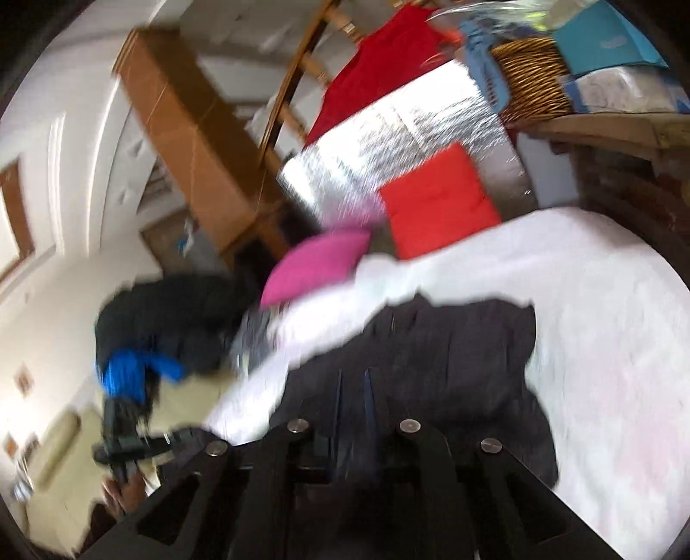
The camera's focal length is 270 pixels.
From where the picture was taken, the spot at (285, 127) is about 116cm away.
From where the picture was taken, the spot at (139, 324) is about 73cm away.
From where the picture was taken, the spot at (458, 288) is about 57cm away.
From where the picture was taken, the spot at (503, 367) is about 28cm away.
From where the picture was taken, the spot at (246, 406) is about 70cm away.
